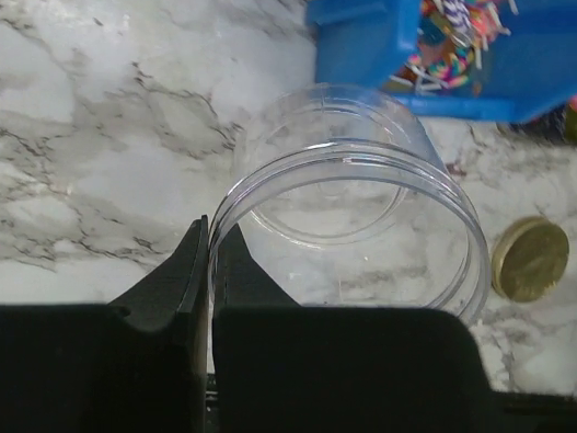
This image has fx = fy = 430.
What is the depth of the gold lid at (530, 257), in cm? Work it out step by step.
Actual size ≈ 7.9 cm
Edge pixels: (510, 298), (548, 222)
Size in pixels = √((548 - 510)² + (298 - 222)²) = 85 px
Depth = focal length · actual size / size in pixels = 430 · 7.9 / 85 = 40.0 cm
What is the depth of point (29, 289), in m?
0.29
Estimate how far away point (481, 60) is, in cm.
31.2
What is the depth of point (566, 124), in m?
0.38
